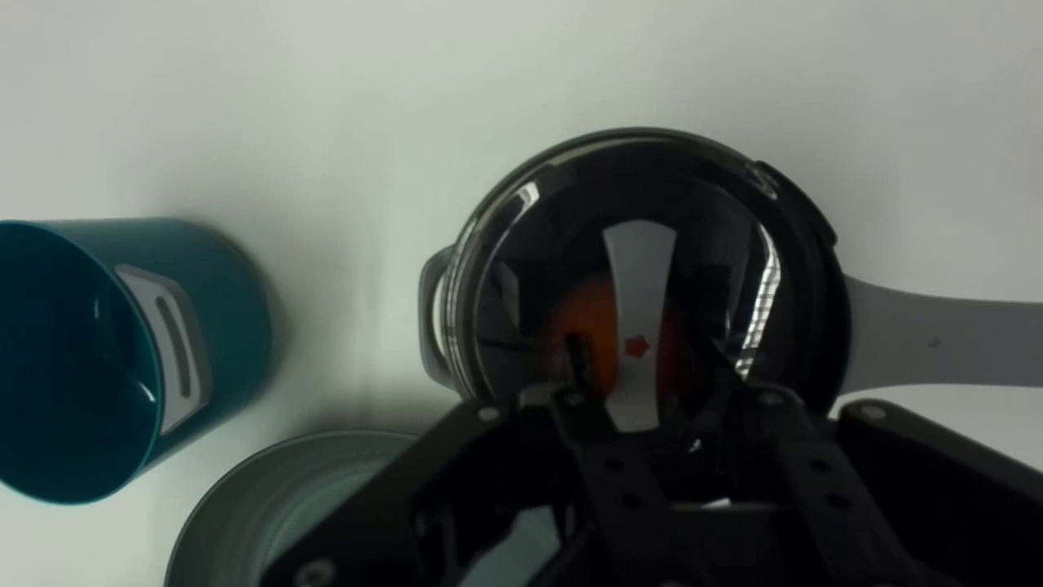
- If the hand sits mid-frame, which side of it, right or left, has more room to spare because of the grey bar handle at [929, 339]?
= left
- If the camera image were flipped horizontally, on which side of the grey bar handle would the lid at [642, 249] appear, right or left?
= right
